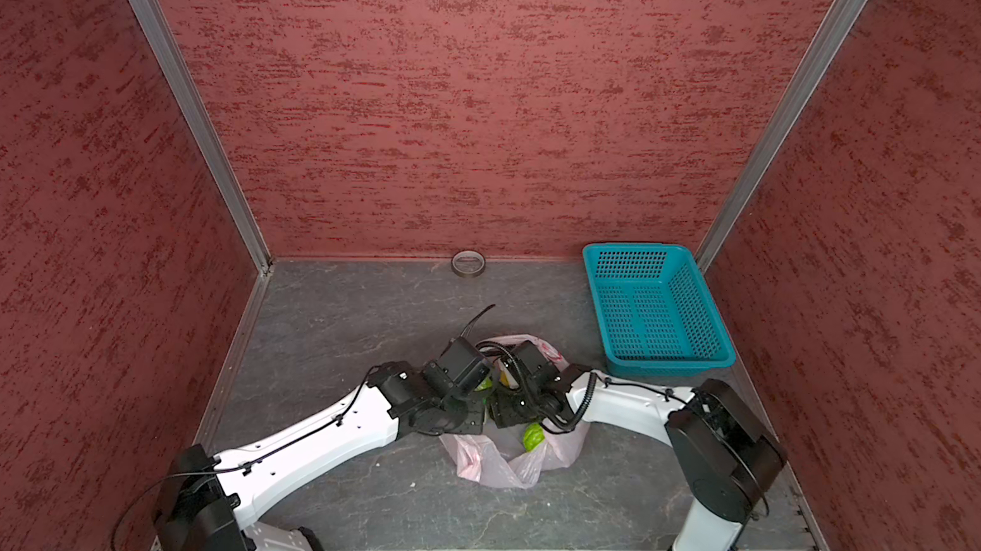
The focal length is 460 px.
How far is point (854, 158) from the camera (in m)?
0.799
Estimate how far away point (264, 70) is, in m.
0.886
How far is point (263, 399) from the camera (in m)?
0.977
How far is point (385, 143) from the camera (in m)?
0.999
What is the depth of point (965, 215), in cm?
62.0
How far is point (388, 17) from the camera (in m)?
0.806
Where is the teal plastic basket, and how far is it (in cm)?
(658, 314), 113.0 cm
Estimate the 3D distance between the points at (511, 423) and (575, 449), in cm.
11.9
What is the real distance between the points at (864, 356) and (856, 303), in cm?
9.0
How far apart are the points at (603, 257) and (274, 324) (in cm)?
82.8
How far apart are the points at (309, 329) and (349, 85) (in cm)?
54.8
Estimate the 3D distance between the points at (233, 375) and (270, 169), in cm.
48.0
